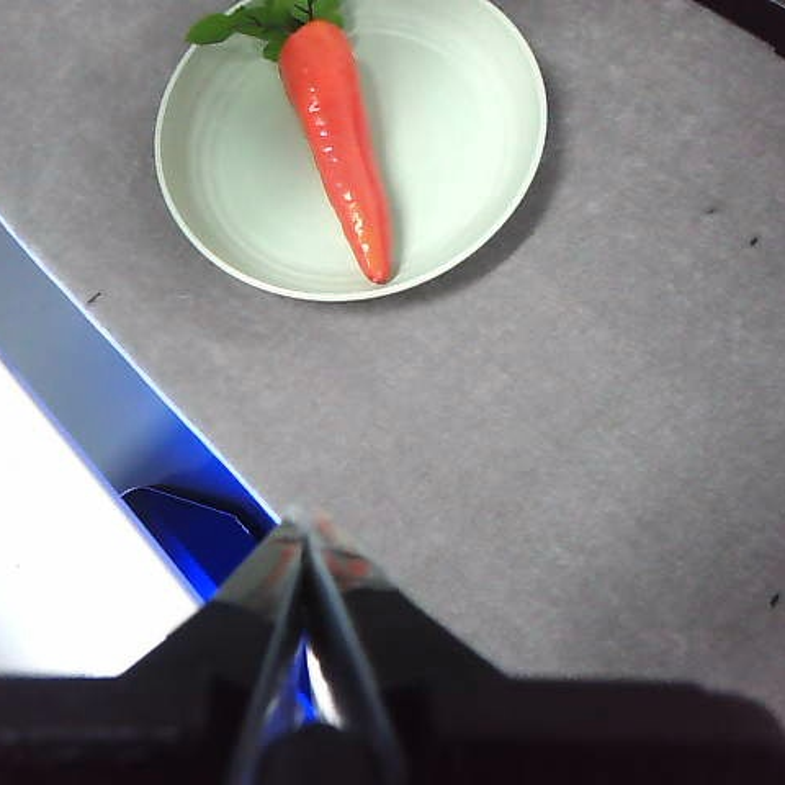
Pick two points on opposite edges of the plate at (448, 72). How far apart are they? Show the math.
True span: about 19.4 cm
Edges: (169, 208), (543, 94)
Apparent span = sqrt((543 - 169)^2 + (208 - 94)^2) = 391 px
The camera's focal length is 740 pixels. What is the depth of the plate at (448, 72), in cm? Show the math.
Distance from the camera = focal length * true span / apparent span = 740 * 19.4 / 391 = 36.7 cm
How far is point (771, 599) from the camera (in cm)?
30.6
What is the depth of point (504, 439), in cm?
34.2
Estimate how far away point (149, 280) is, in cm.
39.3
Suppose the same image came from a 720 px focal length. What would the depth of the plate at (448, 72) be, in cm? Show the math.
Distance from the camera = focal length * true span / apparent span = 720 * 19.4 / 391 = 35.7 cm
